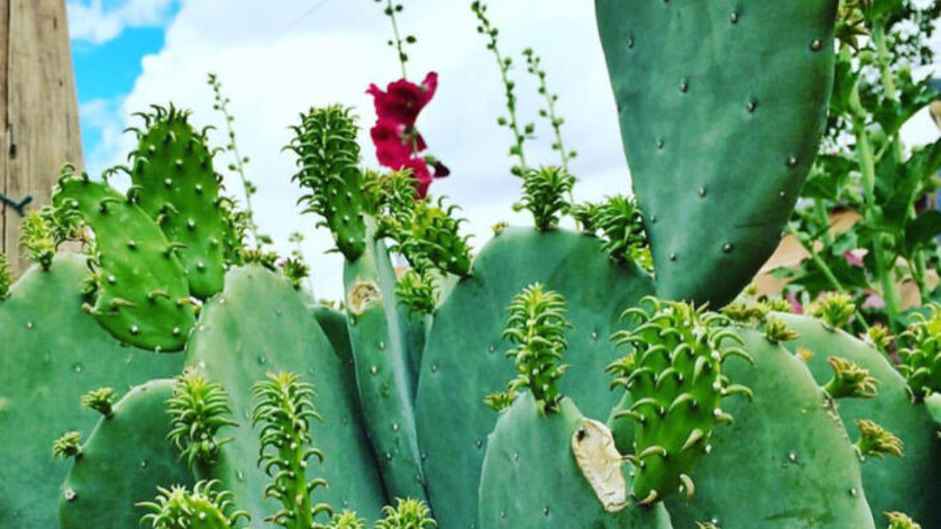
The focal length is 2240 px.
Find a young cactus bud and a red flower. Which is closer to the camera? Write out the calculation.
Young cactus bud: pixel (292, 463), depth ≈ 110.1 cm
Red flower: pixel (404, 129), depth ≈ 194.6 cm
Compare the depths: 110.1 < 194.6
Answer: young cactus bud
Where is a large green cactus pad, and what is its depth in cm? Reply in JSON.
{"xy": [712, 39], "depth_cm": 126.8}
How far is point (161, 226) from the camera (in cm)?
136.0
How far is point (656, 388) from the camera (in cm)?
107.7
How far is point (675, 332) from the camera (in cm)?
107.5
